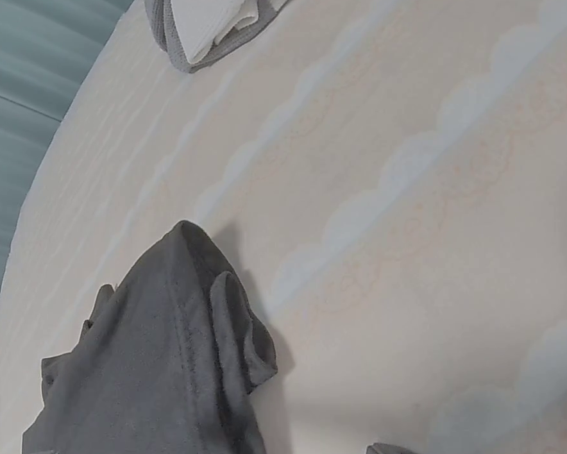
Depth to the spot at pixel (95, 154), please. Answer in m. 0.420 metres
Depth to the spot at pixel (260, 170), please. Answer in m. 0.167 metres
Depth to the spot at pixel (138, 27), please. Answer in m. 0.581 metres
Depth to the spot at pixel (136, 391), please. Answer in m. 0.134 metres
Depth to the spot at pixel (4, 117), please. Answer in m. 1.183 metres
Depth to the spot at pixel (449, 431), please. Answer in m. 0.077 metres
